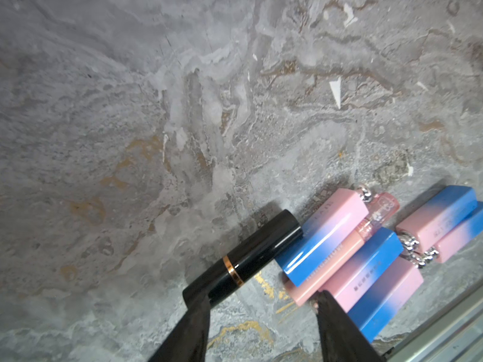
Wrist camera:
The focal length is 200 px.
**Question:** If someone pokes the left side of the metal rail at (468,307) from the camera's perspective, does it slide closer or farther with respect to the black lipstick at (249,259)?
(A) closer
(B) farther
**Answer:** (B) farther

**Question:** If a line-scan sensor read this frame column by column starting from the right edge, which would it capture first, the black lipstick at (249,259) or the metal rail at (468,307)?
(A) the black lipstick
(B) the metal rail
**Answer:** (B) the metal rail

